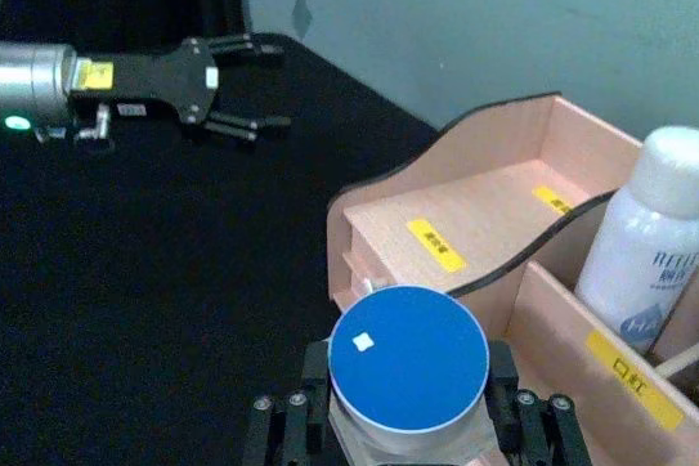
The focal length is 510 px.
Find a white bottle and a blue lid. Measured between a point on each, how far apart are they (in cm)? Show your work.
White bottle: pixel (654, 233), depth ≈ 21.3 cm
Blue lid: pixel (408, 348), depth ≈ 14.8 cm
Gap in the image plane ≈ 11.1 cm
Depth gap = 21.3 - 14.8 = 6.5 cm
Straight-line distance = √(gap in the image plane² + depth gap²) = √(11.1² + 6.5²) = 12.9 cm
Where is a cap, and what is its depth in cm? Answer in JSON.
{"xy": [686, 165], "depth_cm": 19.7}
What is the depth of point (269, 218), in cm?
45.9
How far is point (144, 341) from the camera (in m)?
0.342
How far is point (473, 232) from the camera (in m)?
0.325
